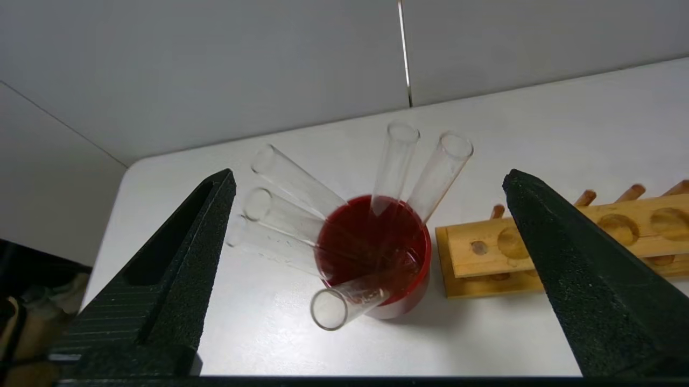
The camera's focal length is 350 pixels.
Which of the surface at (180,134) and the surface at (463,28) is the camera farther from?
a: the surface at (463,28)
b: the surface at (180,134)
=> b
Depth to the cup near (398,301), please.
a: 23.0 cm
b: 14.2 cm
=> a
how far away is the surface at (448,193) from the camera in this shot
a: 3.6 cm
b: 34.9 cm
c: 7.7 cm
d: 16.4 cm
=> b
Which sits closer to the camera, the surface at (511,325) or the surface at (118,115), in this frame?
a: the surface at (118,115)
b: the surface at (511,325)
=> b
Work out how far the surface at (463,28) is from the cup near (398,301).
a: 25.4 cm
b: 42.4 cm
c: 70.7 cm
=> a
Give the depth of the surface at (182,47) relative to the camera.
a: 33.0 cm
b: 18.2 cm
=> a
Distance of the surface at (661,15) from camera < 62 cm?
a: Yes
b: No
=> a
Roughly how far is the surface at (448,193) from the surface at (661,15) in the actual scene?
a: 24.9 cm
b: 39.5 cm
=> a
